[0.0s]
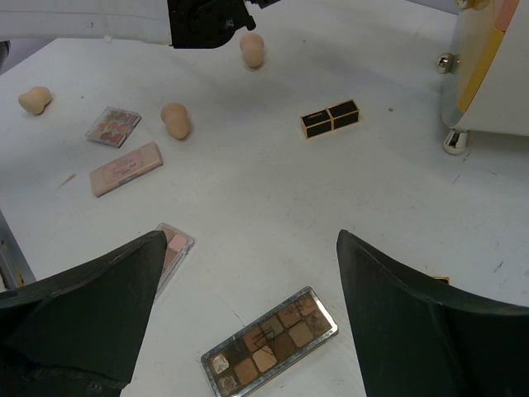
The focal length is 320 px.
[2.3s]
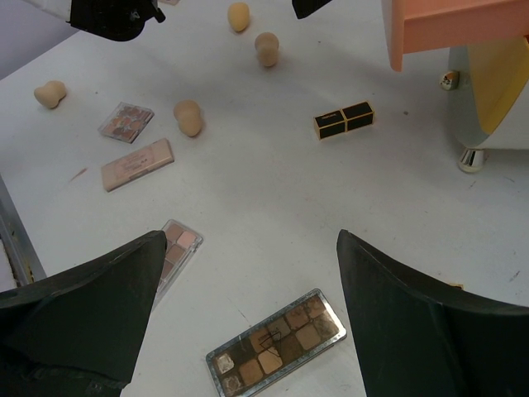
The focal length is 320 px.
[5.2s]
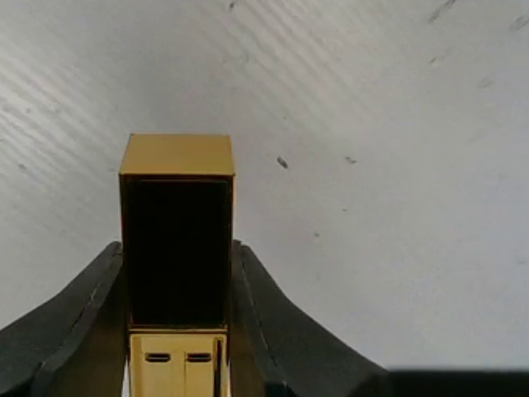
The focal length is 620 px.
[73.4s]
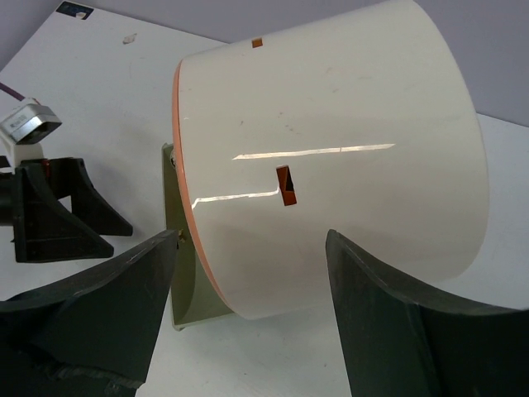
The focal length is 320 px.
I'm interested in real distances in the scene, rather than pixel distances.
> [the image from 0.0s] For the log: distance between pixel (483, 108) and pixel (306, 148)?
20.1 centimeters
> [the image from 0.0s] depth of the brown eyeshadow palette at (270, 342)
31.4 centimeters
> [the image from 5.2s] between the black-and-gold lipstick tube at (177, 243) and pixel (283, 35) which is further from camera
pixel (283, 35)
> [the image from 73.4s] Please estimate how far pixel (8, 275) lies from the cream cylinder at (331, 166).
55.3 centimeters
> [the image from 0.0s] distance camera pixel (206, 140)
47.0 centimeters
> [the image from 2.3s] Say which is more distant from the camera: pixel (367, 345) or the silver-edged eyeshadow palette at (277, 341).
the silver-edged eyeshadow palette at (277, 341)
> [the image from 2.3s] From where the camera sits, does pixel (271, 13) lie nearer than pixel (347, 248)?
no
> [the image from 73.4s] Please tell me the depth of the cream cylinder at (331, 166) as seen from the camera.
18.4 centimeters
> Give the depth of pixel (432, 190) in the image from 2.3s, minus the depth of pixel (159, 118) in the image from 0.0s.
-15.3 centimeters
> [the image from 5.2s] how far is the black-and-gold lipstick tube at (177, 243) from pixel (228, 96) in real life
8.5 centimeters
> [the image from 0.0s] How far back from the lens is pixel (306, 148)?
42.7 centimeters
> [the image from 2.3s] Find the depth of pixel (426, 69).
45.5 centimeters
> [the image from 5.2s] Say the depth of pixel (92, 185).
20.3 centimeters
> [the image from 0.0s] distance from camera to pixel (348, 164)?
40.2 centimeters
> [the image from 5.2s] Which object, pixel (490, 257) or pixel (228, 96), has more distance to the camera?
pixel (490, 257)
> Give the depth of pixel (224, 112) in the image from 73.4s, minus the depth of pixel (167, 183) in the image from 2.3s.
-25.6 centimeters
